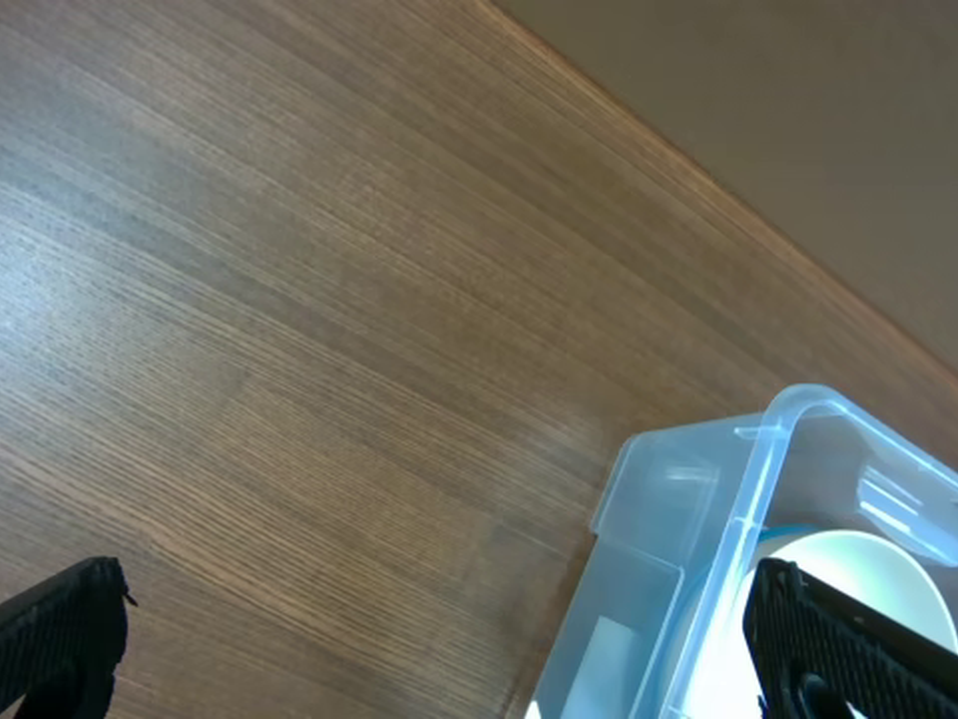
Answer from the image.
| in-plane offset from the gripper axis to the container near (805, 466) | Right: 8.0 in, down: 5.5 in |
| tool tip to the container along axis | 9.0 in |
